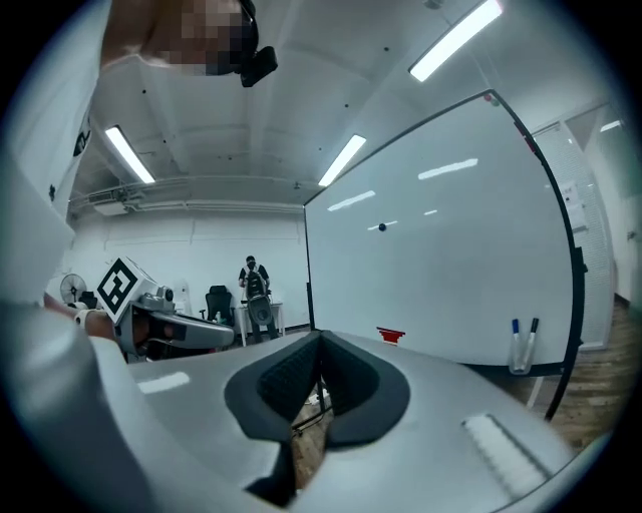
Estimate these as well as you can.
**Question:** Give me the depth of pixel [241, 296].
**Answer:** 2.86 metres

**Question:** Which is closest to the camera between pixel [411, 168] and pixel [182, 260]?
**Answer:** Pixel [411, 168]

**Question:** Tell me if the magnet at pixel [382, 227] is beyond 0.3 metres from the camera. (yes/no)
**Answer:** Yes

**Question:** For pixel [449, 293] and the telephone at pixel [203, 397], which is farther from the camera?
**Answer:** This photo doesn't show any telephone.

